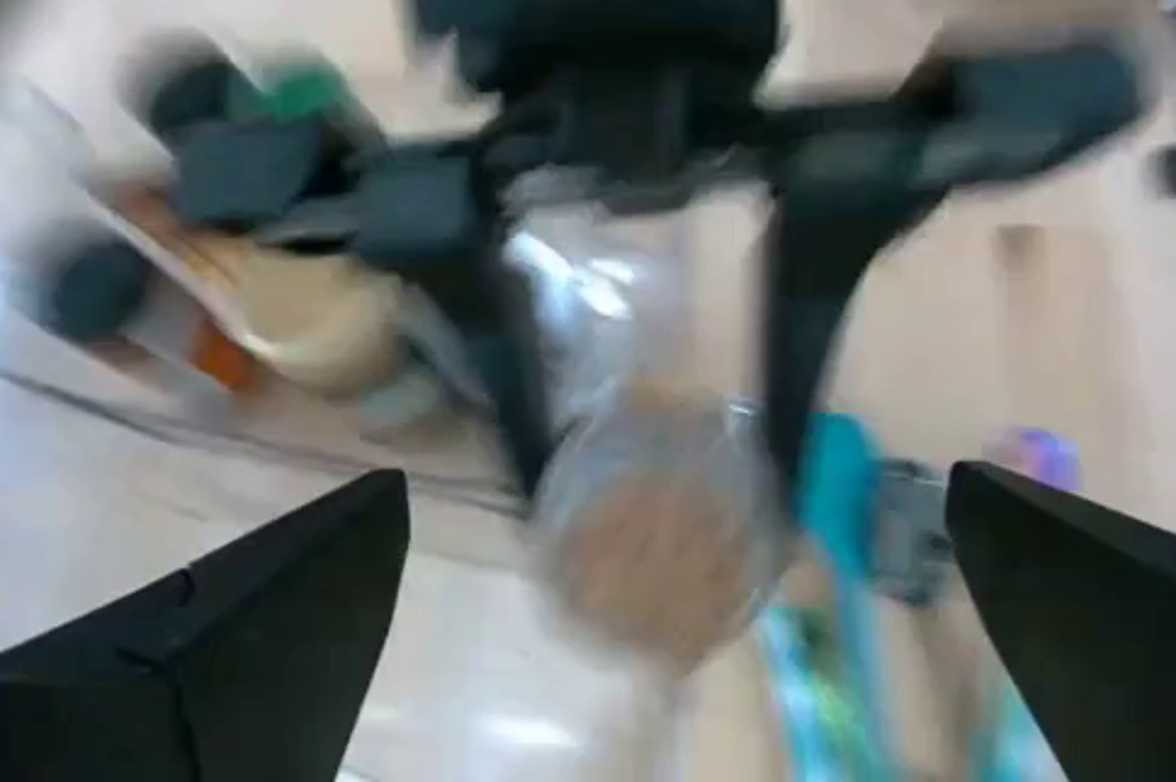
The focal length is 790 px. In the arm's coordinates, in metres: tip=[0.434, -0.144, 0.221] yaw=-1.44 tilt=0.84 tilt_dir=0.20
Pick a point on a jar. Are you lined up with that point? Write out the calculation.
Jar: pixel (652, 525)
Going straight down, the gripper lands at: (672, 539)
Gap right in the picture ≈ -0.004 m
Gap up in the picture ≈ 0.003 m
Picture right, in the arm's axes = (cos(yaw), sin(yaw)) = (cos(-1.44), sin(-1.44)) = (0.130, -0.991)
Picture up, in the arm's axes = (-sin(yaw), cos(yaw)) = (0.991, 0.130)
Move = gap right · picture right + gap up · picture up = -0.004 · (0.130, -0.991) + 0.003 · (0.991, 0.130) = (0.002, 0.004) m
Goal = tip + move = (0.434, -0.144) + (0.002, 0.004) = (0.436, -0.140) m
Length of the move = √(0.002² + 0.004²) = 0.004 m
Lined up (within 0.02 m)? 0.004 < 0.02, so yes
